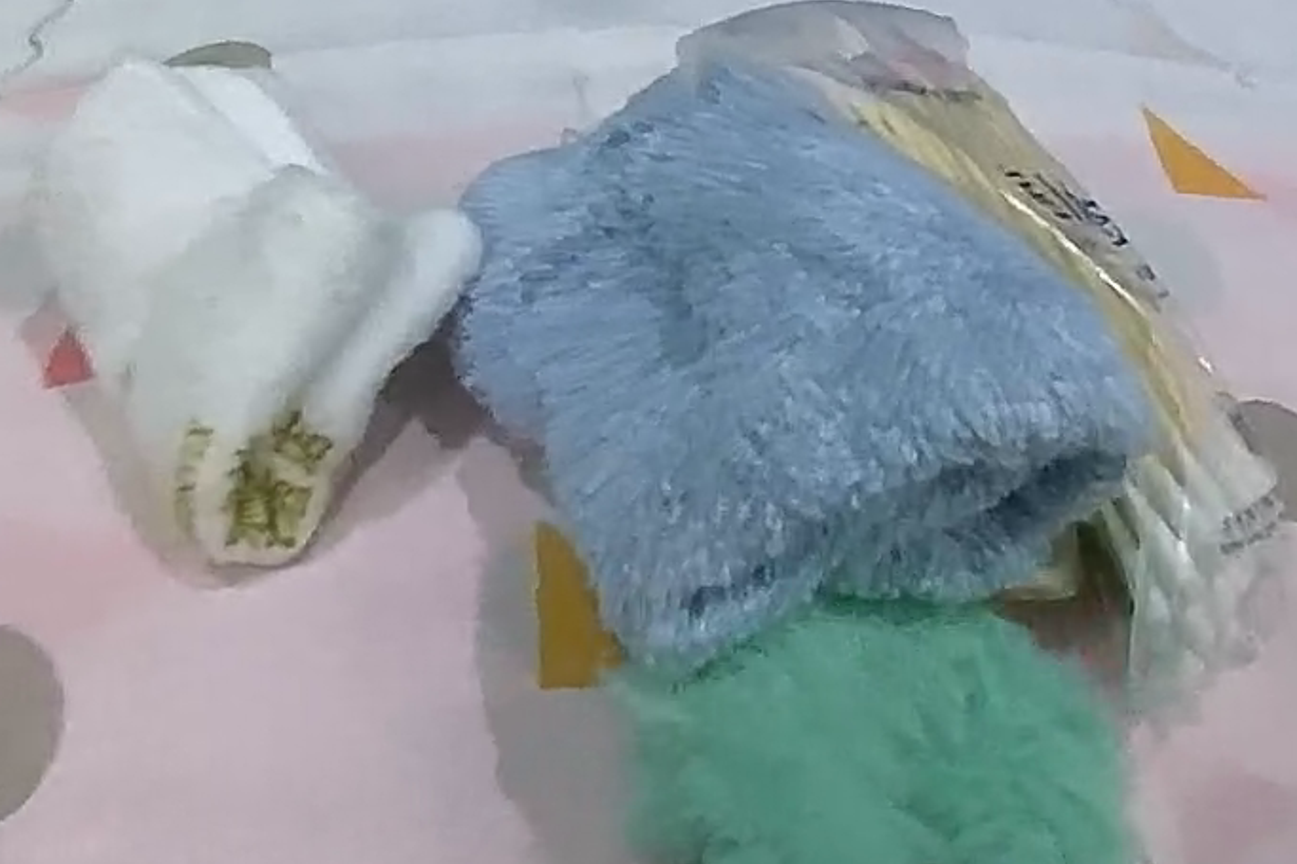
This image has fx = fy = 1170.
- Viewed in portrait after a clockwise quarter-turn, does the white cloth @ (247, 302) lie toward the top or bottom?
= top
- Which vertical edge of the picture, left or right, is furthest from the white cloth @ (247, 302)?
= right
